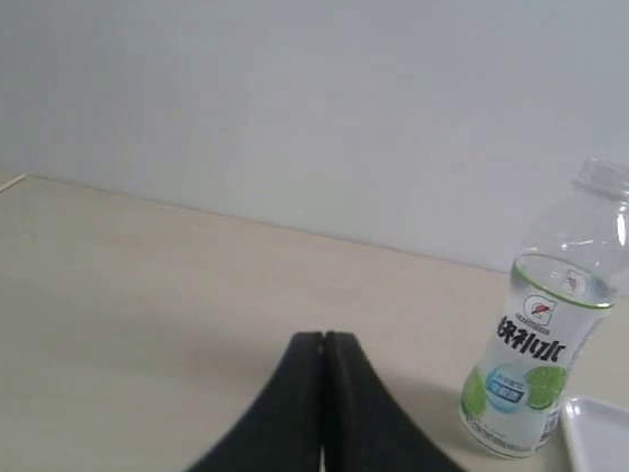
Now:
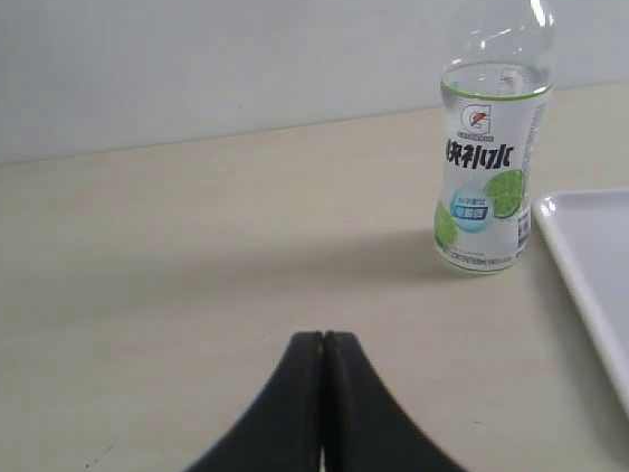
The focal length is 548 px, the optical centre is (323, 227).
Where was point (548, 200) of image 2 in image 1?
[574, 401]
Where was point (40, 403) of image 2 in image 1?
[47, 435]
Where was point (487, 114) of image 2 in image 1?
[550, 309]
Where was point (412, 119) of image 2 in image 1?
[459, 272]
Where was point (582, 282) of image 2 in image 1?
out of view
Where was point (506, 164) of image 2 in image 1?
[553, 360]
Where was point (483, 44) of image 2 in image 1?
[564, 246]
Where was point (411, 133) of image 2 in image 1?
[455, 286]
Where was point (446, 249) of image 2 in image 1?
[469, 418]
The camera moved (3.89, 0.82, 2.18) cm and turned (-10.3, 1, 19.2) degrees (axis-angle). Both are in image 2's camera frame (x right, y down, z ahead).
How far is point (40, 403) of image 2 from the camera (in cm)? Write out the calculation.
In image 1: (47, 435)
Lens distortion: small
Without the rotation = (47, 435) rotated by (10.3, -1, -19.2) degrees = (116, 406)
Shift in x = 116 - 40 = 76 px
Pixels from centre = 116 - 323 = -207 px
Depth = (focal length * move right - pixels from centre * move ahead) / shift = (548 * 3.89 - (-207) * 2.18) / 76 = (2131.72 - (-451.26)) / 76 = 2582.98 / 76 = 34.0 cm
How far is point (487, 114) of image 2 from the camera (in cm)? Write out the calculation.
In image 1: (550, 309)
Lens distortion: small
Without the rotation = (550, 309) rotated by (10.3, -1, -19.2) degrees = (537, 134)
Shift in x = 537 - 487 = 50 px
Pixels from centre = 537 - 323 = 214 px
Depth = (focal length * move right - pixels from centre * move ahead) / shift = (548 * 3.89 - 214 * 2.18) / 50 = (2131.72 - 466.52) / 50 = 1665.2 / 50 = 33.3 cm
